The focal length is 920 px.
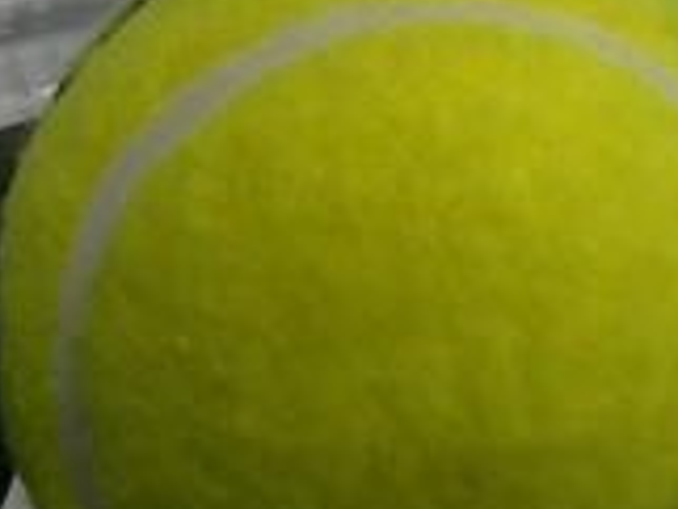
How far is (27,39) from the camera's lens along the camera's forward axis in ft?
0.764

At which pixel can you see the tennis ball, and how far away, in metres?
(419,296), 0.044 metres

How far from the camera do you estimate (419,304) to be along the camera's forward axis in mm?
44

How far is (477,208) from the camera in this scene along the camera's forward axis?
0.044 m

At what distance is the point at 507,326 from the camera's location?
0.044 metres

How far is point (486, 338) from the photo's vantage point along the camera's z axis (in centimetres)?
4.4

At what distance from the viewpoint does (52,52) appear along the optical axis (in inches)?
9.18

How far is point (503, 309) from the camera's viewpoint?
1.75 inches
